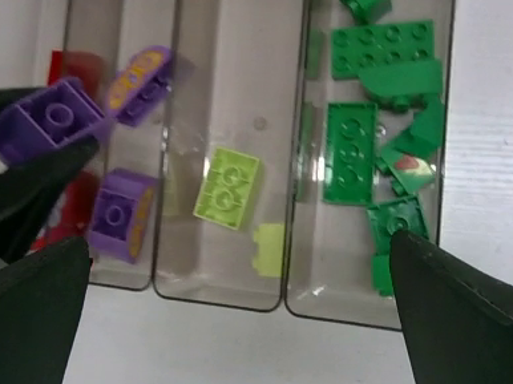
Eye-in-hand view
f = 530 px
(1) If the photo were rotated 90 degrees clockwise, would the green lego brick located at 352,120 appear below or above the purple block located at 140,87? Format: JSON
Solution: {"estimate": "below"}
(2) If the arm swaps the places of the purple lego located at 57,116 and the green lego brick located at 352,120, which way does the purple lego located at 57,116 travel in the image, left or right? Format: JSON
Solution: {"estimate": "right"}
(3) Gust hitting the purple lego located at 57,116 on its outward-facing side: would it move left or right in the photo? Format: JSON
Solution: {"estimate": "right"}
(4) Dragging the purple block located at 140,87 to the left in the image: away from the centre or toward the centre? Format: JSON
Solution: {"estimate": "away from the centre"}
